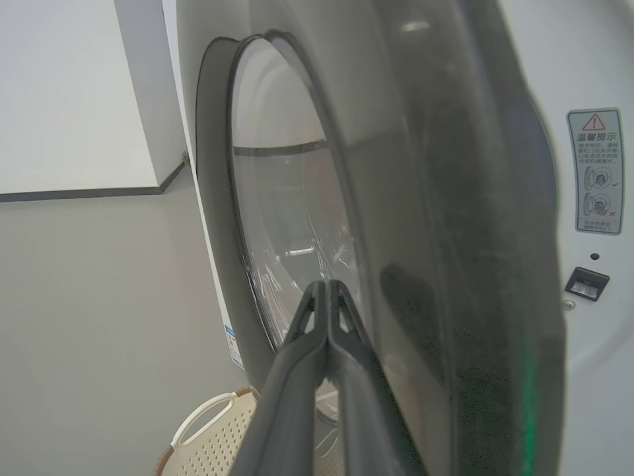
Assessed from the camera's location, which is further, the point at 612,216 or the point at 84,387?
the point at 84,387

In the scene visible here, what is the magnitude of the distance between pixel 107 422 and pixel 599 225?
2.484 ft

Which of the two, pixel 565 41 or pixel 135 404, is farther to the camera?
pixel 135 404

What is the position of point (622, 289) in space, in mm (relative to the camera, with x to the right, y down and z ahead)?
(190, 32, 197)

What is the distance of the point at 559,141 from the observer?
0.629ft

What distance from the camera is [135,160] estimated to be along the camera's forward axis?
142.5 centimetres

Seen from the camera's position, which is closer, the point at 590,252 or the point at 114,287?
the point at 590,252

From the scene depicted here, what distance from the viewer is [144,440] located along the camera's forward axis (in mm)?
552

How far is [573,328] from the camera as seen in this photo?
22.5 cm

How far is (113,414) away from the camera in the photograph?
0.592 m

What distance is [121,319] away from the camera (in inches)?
31.63

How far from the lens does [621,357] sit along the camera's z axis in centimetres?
20.3

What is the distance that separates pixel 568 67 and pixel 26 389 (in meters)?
0.946

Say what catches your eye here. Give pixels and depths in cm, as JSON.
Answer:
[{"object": "warning label", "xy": [597, 172], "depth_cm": 18.6}]

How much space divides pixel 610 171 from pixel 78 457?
77.8cm

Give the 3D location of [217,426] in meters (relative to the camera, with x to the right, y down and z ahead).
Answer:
(-0.148, 0.279, 0.478)

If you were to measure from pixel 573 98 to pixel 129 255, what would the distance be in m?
1.146

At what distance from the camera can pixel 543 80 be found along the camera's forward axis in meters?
0.184
